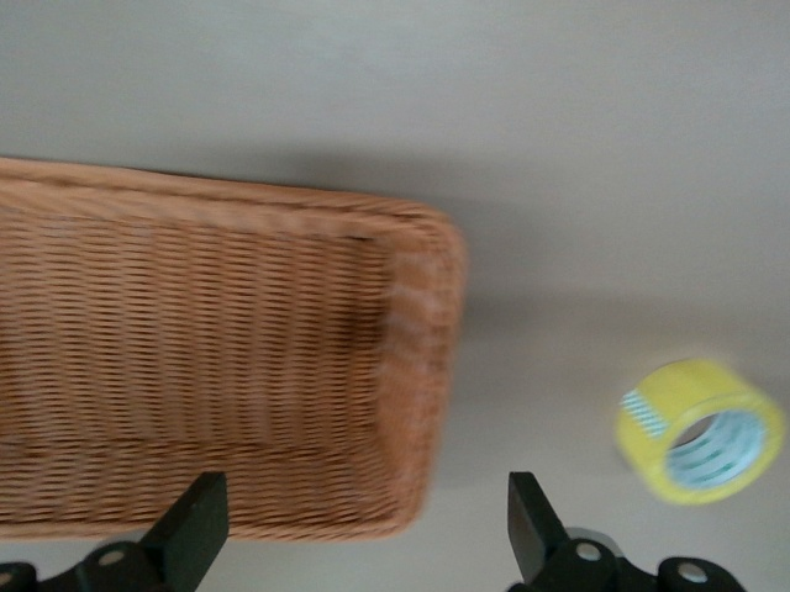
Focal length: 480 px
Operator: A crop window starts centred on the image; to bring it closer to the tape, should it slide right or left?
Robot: right
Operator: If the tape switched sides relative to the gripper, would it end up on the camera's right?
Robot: no
